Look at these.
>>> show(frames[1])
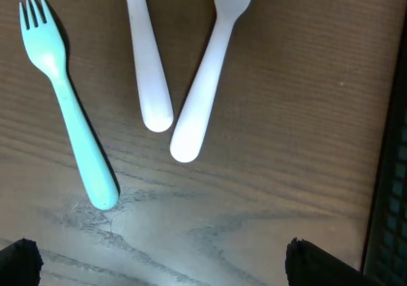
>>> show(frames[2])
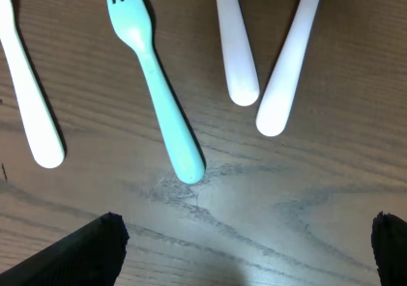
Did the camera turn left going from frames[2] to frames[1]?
no
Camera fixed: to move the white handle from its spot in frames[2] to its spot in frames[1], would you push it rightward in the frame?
no
